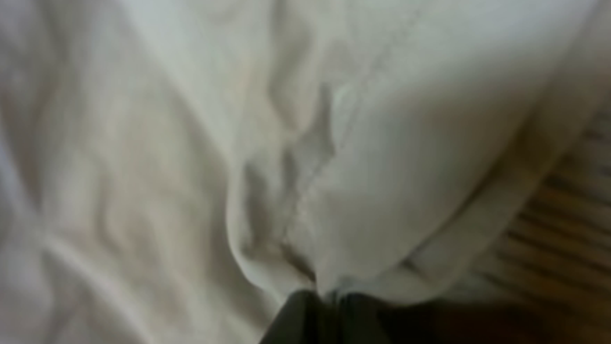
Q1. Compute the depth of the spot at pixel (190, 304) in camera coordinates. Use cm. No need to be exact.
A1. Roughly 11 centimetres.

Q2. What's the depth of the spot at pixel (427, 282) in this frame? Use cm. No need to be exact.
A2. Maybe 10 centimetres.

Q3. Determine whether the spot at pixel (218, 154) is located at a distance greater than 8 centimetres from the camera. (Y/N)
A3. Y.

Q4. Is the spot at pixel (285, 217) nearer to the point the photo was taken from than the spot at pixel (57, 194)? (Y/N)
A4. Y.

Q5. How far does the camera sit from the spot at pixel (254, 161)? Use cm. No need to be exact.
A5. 11 centimetres, roughly.

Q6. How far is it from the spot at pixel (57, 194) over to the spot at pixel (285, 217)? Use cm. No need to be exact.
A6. approx 7 centimetres

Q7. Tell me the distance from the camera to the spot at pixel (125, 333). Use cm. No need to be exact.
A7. Depth: 12 centimetres.

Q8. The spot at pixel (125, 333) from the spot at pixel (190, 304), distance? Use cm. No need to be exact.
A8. roughly 2 centimetres

